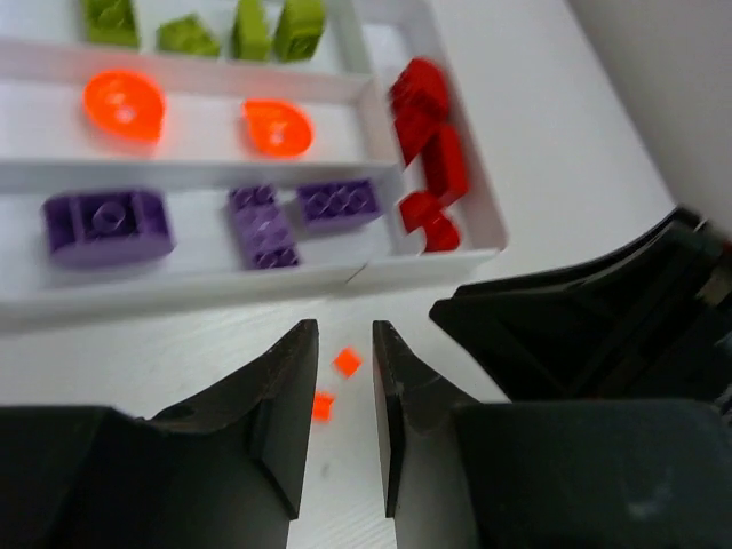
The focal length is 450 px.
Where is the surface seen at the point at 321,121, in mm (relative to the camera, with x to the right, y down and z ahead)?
(-38, -131, 368)

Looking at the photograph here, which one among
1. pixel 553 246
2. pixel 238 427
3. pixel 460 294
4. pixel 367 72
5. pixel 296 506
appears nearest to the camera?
pixel 238 427

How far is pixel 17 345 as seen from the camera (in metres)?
0.239

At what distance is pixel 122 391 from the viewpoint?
0.829ft

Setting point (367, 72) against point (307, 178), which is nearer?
point (307, 178)

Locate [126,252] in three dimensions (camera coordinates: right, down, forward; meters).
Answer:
(-0.136, -0.016, 0.249)

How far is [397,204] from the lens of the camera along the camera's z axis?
35.9cm

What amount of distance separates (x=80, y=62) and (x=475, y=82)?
1.202 feet

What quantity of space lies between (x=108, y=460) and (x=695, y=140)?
0.727 metres

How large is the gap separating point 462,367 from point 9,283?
0.993ft

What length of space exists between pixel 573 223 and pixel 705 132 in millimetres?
262

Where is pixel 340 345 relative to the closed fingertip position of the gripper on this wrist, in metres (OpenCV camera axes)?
(-0.014, 0.030, 0.168)

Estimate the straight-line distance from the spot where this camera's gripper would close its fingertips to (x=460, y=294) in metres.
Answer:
0.103

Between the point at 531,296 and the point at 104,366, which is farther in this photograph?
the point at 104,366

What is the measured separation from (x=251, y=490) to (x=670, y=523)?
0.055 metres

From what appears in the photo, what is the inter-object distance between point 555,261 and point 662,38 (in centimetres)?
38.3

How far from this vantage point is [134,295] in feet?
0.817

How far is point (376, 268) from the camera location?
1.014 feet

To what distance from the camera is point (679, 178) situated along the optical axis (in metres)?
0.599

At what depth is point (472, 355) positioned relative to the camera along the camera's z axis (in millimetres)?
227

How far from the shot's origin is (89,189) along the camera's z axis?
0.273m

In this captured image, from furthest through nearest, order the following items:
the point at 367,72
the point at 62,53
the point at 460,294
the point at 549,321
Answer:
the point at 367,72
the point at 62,53
the point at 460,294
the point at 549,321

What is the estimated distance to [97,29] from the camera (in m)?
0.289

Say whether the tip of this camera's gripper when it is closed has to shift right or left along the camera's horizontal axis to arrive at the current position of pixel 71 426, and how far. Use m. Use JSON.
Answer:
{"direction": "left", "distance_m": 0.016}

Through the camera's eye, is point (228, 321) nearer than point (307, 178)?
Yes

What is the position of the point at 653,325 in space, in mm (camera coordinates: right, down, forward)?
(108, 17, 167)

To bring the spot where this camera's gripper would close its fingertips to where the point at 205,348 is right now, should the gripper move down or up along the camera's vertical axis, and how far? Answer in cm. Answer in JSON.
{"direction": "down", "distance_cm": 2.6}
